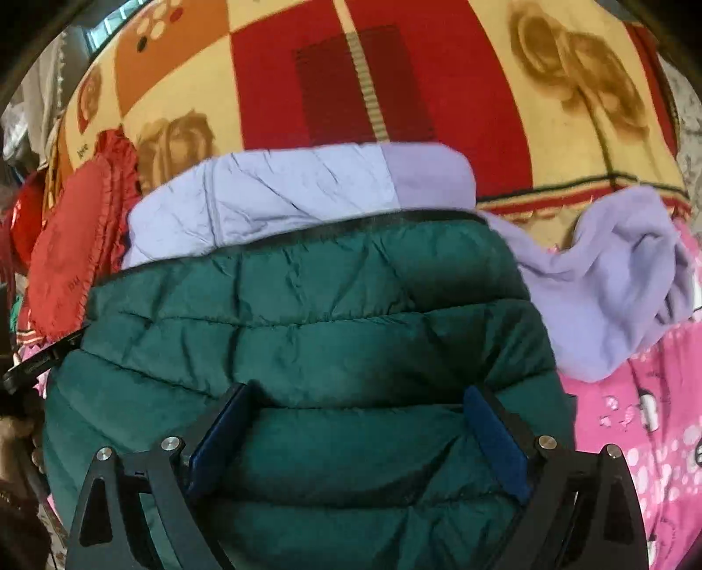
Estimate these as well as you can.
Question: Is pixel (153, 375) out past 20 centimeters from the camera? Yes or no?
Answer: No.

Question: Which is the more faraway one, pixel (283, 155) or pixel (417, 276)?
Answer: Pixel (283, 155).

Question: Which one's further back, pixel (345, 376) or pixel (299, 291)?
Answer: Pixel (299, 291).

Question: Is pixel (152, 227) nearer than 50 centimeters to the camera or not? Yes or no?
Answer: Yes.

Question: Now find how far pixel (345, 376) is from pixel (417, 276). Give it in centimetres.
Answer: 5.5 centimeters.

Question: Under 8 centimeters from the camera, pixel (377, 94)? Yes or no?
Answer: No.

